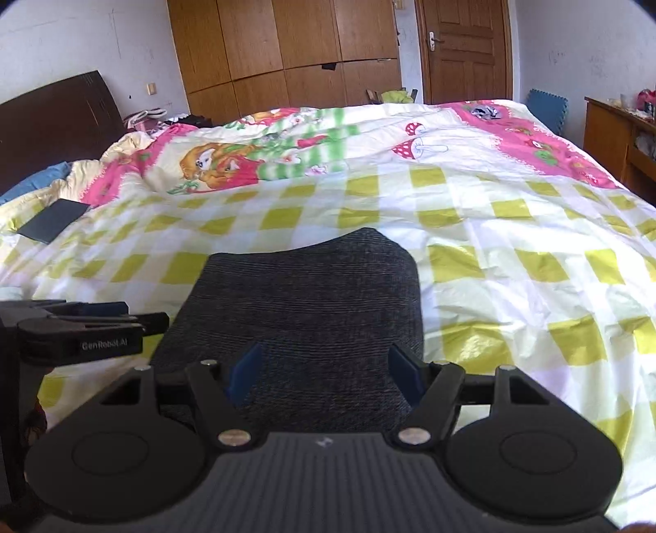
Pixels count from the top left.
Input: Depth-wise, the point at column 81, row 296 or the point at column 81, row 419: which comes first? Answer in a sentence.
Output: Of the point at column 81, row 296 and the point at column 81, row 419, the one in front from the camera's view is the point at column 81, row 419.
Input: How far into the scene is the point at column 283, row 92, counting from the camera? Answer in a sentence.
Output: The range from the camera to the point at column 283, row 92 is 1.97 m.
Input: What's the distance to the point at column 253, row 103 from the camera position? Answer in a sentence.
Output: Measured from the camera, the point at column 253, row 103 is 2.04 m away.
